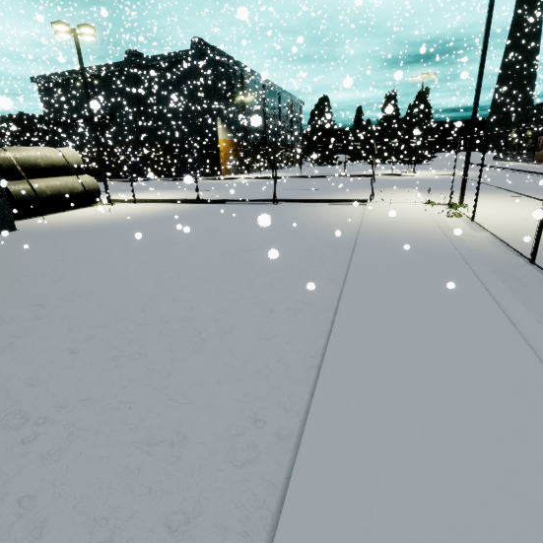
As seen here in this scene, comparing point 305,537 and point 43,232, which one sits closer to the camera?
point 305,537

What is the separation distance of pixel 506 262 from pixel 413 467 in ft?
22.4

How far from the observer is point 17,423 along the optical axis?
3436mm

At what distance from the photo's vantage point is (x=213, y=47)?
125ft

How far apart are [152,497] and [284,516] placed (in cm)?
113

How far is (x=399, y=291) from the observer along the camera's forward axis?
591cm

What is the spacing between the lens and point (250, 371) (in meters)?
4.10

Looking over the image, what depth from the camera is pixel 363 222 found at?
11.7 m

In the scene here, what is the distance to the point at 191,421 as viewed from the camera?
3.38 m

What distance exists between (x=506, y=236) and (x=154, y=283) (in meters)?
10.3

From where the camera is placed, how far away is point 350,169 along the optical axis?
51.5 m

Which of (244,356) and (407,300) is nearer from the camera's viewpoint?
(244,356)

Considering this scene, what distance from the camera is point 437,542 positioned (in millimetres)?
2167

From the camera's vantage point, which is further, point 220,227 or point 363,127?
point 363,127

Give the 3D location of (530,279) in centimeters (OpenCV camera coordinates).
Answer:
(533, 15, 657)

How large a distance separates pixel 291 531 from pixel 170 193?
25155 millimetres

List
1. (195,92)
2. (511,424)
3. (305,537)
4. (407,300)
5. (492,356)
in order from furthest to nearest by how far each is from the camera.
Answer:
1. (195,92)
2. (407,300)
3. (492,356)
4. (511,424)
5. (305,537)

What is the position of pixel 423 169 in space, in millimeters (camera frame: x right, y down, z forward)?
(20406, -13725, 42368)

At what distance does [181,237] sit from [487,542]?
1076 cm

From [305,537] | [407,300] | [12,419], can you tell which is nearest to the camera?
[305,537]

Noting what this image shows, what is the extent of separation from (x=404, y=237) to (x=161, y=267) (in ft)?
23.2

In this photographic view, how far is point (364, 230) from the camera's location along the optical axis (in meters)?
10.6

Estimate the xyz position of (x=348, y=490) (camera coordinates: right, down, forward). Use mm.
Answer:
(594, 1689, 2499)
